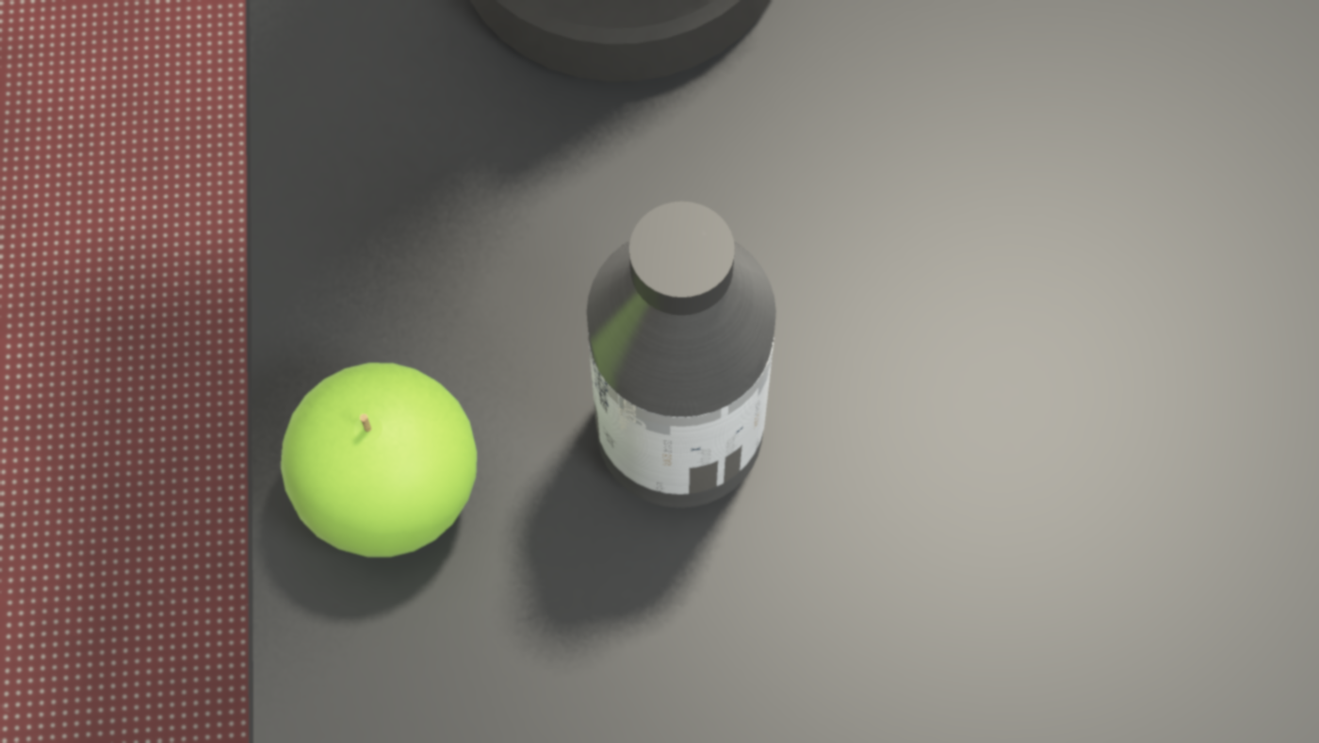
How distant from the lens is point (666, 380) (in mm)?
644

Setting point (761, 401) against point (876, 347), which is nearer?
point (761, 401)

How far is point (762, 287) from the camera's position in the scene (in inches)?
25.77

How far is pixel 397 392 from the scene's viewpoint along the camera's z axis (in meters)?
0.699

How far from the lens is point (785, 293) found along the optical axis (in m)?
0.773

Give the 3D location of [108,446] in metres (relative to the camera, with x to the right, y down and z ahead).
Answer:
(-0.406, 0.055, 1.600)

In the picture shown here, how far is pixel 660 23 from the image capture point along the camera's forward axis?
0.774m

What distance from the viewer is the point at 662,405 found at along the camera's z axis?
654 mm

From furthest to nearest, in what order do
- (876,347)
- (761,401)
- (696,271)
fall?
(876,347)
(761,401)
(696,271)

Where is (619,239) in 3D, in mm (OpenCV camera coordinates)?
(-14, -47, 781)

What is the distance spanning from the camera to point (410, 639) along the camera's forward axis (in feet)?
2.382

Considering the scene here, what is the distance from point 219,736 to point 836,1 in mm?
888

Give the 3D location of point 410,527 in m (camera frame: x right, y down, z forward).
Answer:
(-0.080, 0.050, 0.698)

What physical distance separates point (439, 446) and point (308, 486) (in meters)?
0.044

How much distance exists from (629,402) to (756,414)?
2.05 inches

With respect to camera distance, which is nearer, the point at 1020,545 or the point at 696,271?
the point at 696,271

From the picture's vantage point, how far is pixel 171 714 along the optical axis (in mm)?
1525

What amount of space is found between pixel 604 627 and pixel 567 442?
67 millimetres

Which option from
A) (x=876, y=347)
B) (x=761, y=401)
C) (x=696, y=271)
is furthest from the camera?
(x=876, y=347)

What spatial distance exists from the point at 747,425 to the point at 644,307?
0.263 ft

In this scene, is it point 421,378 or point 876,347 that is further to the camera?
point 876,347

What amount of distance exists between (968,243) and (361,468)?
0.238m

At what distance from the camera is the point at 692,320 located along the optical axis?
629 millimetres
